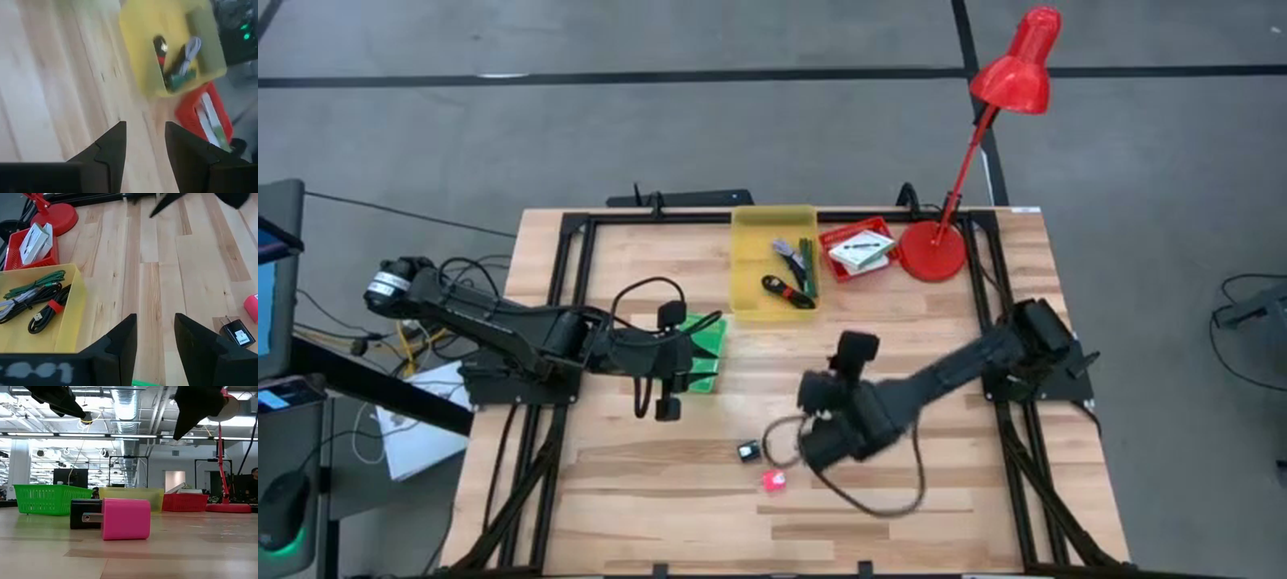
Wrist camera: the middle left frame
Along the tool axis, the yellow bin at pixel (70, 294) sits beyond the tool tip by 19.0 centimetres.
Centering the claw on the black adapter at pixel (237, 333) means moving it 13.1 centimetres to the right and 9.2 centimetres down.
The side of the gripper that the yellow bin at pixel (70, 294) is on is the left.
